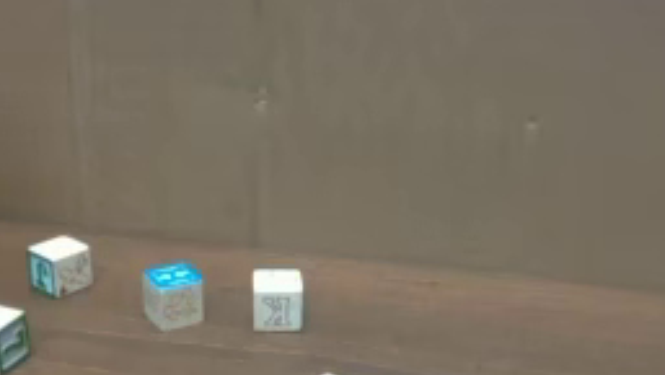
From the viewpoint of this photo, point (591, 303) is 0.583m away.
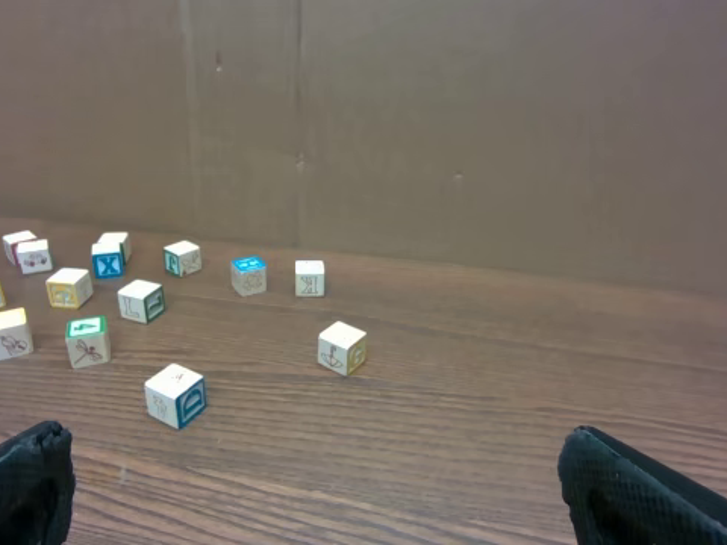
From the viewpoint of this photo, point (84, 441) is 0.324m away.
